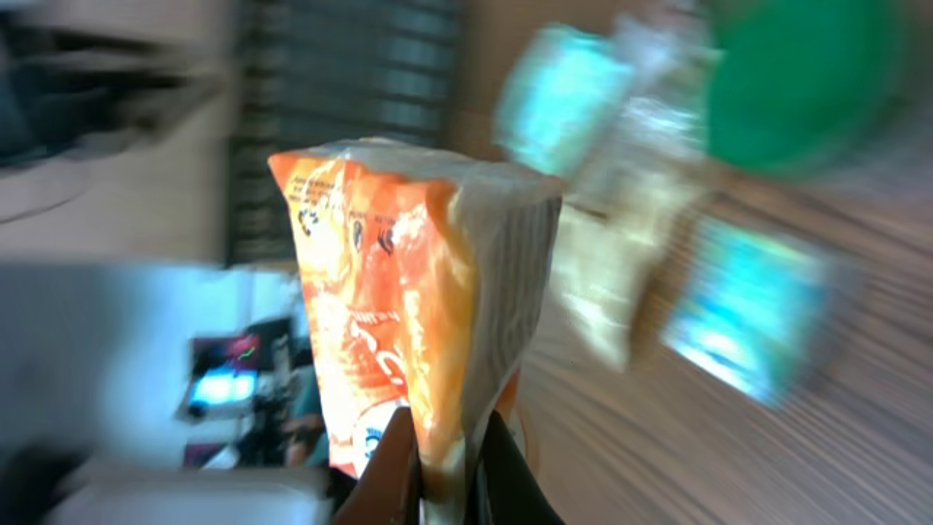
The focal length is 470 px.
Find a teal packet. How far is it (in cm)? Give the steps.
Pixel: (747, 321)
Edge pixels: (731, 385), (781, 237)
Apparent size = sqrt((781 - 731)^2 + (385 - 237)^2) = 156 px
Physical size ≈ 7.1 cm
Distance from the camera = focal length * physical size / apparent size = 470 * 7.1 / 156 = 21.4 cm
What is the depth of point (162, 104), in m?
0.40
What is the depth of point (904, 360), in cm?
18.2
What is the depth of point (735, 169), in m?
0.25
